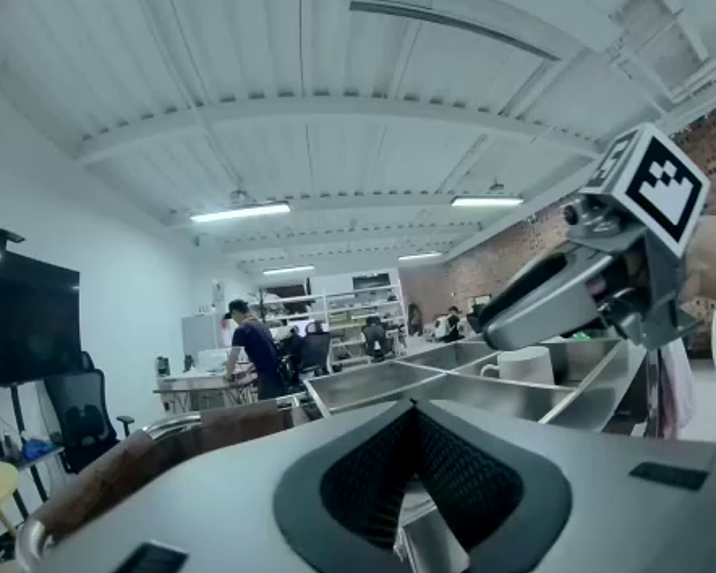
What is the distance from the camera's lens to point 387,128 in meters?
2.178

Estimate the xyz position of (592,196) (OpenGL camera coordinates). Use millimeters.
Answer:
(163, 66, -117)

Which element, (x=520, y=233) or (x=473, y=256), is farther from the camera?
(x=473, y=256)

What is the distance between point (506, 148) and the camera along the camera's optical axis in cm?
234.1

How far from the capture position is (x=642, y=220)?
3.10 inches

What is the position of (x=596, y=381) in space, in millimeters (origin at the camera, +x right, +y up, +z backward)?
(285, -124, -200)

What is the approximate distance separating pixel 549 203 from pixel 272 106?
3.953 m

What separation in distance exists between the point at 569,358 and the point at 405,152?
9.258 ft

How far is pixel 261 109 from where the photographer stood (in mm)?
1692

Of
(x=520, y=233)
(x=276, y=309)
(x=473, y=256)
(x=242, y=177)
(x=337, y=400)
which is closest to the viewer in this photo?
(x=337, y=400)

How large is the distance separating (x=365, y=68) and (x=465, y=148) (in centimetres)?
154.5

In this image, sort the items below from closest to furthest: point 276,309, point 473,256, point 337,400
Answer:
point 337,400 → point 473,256 → point 276,309

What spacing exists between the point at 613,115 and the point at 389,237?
3.826 metres

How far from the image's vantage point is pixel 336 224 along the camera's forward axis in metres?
4.312

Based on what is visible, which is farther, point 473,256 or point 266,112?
point 473,256

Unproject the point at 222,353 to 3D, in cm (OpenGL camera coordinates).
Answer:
(-167.0, -80.7, -290.7)

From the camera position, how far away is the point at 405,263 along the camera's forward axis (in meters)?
4.416

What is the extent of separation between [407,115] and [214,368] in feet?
11.182

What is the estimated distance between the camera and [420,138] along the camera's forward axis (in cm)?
232.7

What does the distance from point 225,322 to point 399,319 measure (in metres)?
2.810

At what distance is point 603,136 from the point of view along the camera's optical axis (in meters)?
1.854

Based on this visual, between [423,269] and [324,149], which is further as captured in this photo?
[423,269]

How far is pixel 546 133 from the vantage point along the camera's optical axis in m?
1.953
